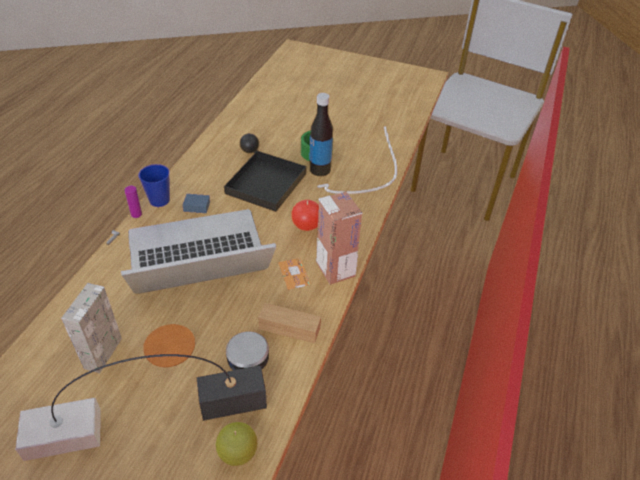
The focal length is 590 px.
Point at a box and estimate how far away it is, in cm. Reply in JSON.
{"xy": [92, 327], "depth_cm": 109.6}
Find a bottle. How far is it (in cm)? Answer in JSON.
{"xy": [321, 138], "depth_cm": 152.9}
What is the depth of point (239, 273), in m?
1.349
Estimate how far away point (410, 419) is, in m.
2.050
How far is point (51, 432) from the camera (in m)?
1.023
